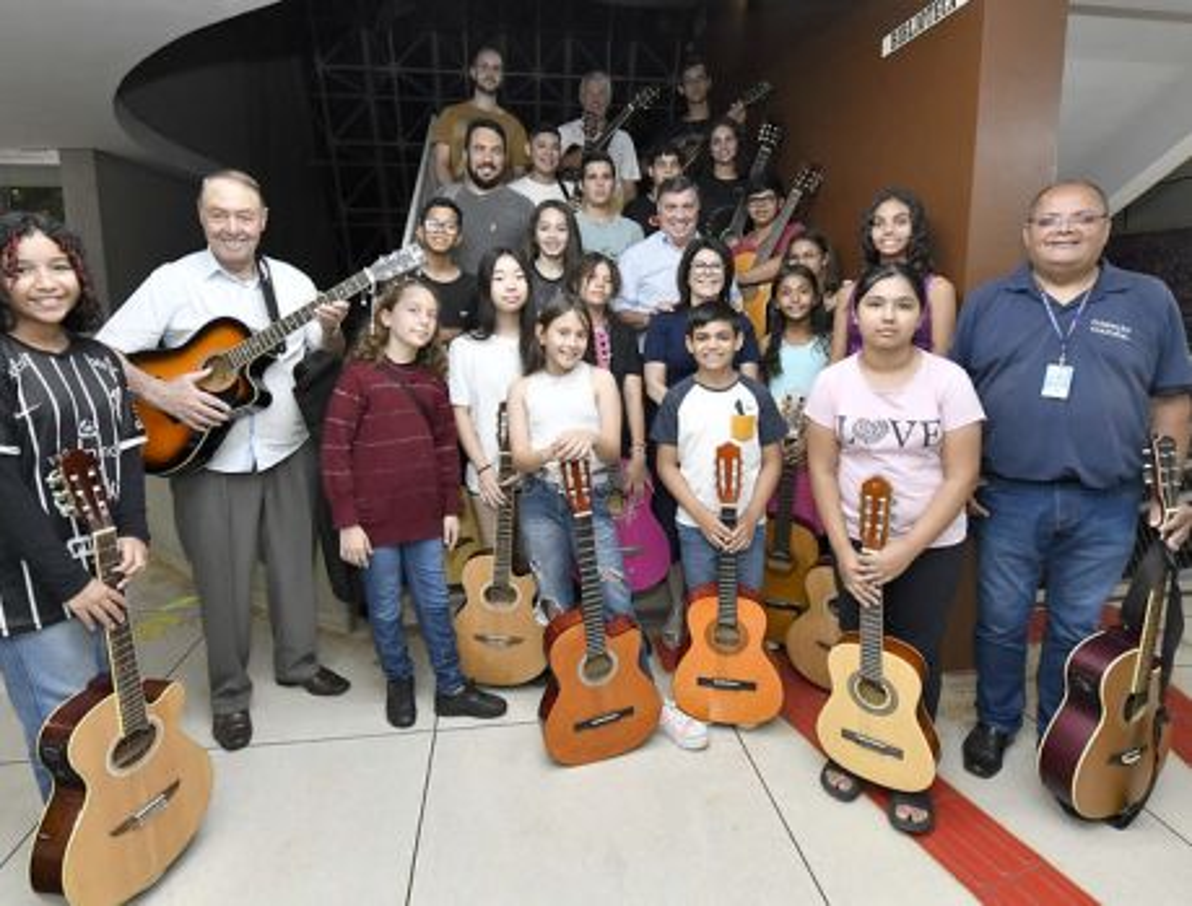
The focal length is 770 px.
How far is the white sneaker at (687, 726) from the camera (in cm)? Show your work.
Opposite edges: (660, 712), (708, 745)
True span parallel to the image plane: about 17.5 cm
Span in pixels = sqrt((708 - 660)^2 + (745 - 712)^2) = 58 px
Distance = focal length * true span / span in pixels = 770 * 17.5 / 58 = 232.3 cm
